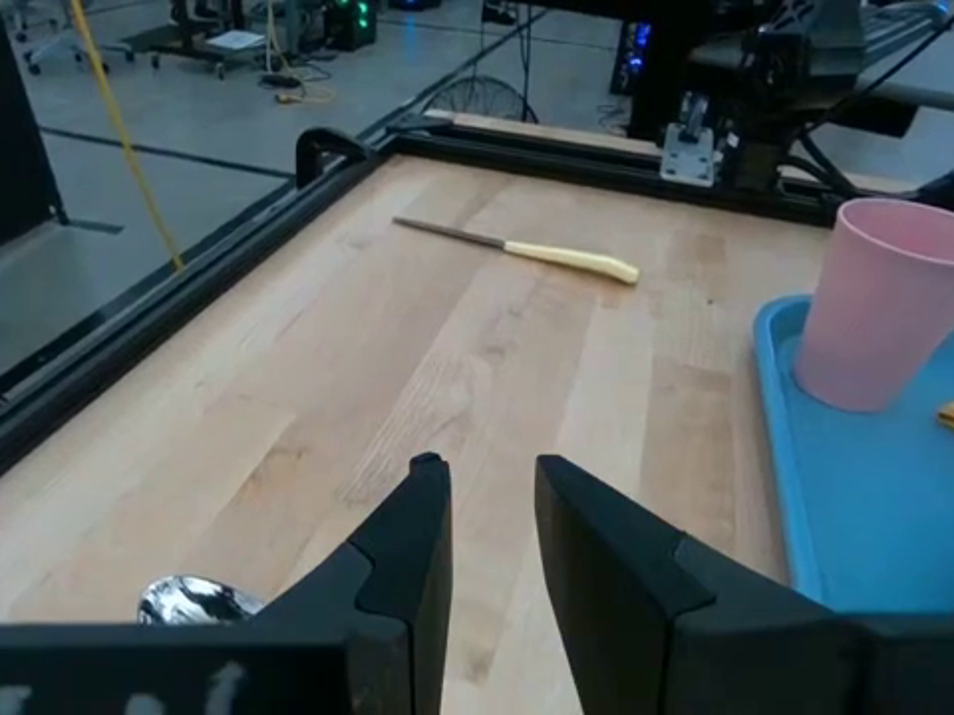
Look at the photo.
Which half of the photo, left or right, would you crop off to keep the cup?
Answer:
left
To grab the cup, should the gripper move toward the right or left side of the image?
Answer:
right
